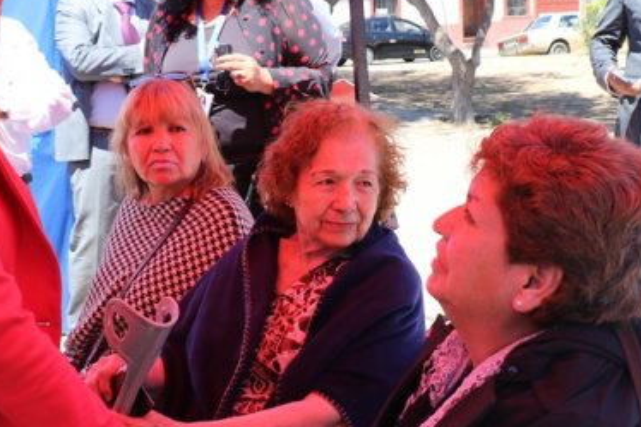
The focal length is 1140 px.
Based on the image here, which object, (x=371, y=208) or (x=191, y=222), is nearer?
(x=371, y=208)

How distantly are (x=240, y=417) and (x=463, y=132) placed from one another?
47.8ft

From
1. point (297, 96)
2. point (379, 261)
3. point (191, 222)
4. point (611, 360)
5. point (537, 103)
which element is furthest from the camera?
point (537, 103)

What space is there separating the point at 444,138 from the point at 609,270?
14708 millimetres

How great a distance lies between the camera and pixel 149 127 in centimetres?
331

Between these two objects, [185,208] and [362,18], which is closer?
[185,208]

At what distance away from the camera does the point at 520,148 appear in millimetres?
1798

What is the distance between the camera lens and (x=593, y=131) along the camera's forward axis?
1.80 meters

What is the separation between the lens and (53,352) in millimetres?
1535

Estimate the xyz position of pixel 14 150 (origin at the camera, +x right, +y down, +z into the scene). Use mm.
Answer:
(-1292, -269, 4891)

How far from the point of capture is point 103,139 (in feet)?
18.4

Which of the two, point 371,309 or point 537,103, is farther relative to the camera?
point 537,103

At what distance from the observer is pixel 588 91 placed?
2176 cm

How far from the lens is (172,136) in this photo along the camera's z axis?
3.29 m

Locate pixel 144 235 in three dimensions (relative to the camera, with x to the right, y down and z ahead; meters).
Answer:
(-0.50, 0.06, 3.27)

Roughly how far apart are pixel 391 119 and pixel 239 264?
0.58 m

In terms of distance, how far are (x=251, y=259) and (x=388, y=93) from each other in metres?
21.6

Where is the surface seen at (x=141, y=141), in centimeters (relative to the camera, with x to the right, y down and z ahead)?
(-51, -21, 331)

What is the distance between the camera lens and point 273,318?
104 inches

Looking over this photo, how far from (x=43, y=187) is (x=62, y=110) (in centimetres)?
86

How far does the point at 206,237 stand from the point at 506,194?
1514 millimetres

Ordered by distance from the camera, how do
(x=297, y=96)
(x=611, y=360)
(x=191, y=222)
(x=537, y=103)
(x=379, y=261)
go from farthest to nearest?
(x=537, y=103) > (x=297, y=96) > (x=191, y=222) > (x=379, y=261) > (x=611, y=360)

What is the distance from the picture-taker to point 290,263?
2.73 meters
